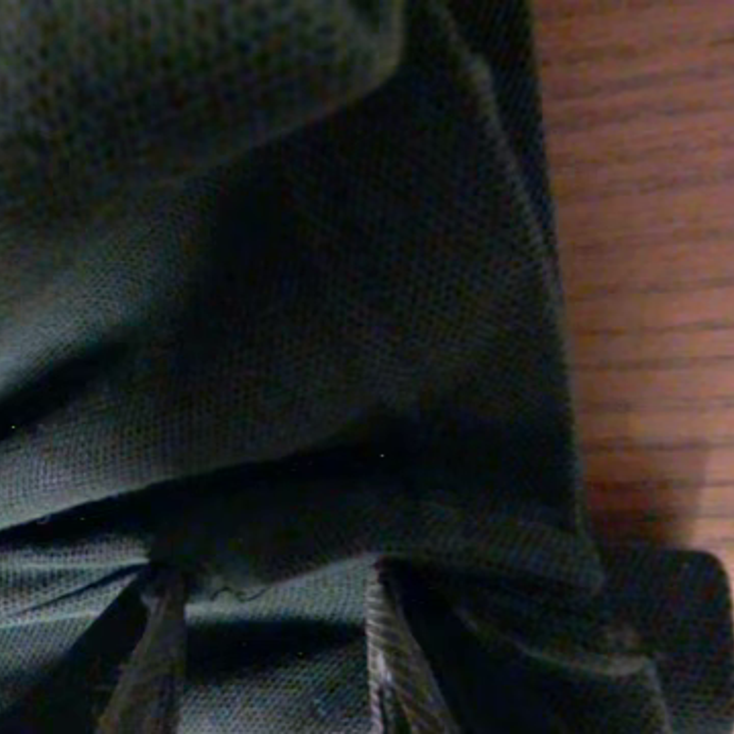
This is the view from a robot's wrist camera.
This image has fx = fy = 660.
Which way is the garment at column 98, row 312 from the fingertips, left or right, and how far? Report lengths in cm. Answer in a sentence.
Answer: I need to move sideways to line up with the garment, and the move is 2.1 cm to the left.
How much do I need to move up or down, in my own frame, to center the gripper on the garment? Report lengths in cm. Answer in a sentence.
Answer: In the wrist camera image, the vertical offset of the garment from the gripper's pointing line is 4.4 cm up.
